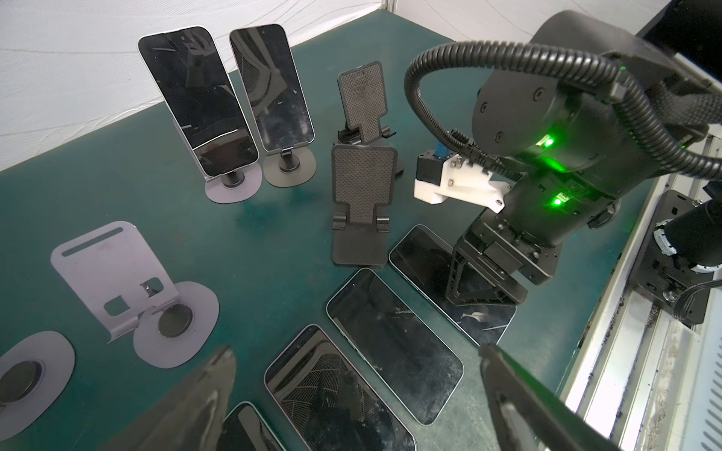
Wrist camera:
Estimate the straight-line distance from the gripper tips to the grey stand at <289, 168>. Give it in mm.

341

